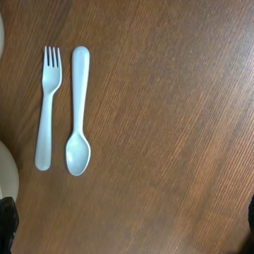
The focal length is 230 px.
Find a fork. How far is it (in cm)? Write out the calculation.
Location: (48, 106)
Edge pixels: (43, 170), (54, 47)
Span in pixels = sqrt((54 - 43)^2 + (170 - 47)^2) = 123 px
Real span: about 16.2 cm
Depth = focal length * real span / span in pixels = 230 * 16.2 / 123 = 30.3 cm
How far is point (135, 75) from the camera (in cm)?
28.0
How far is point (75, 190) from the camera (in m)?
0.315
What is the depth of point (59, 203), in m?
0.321
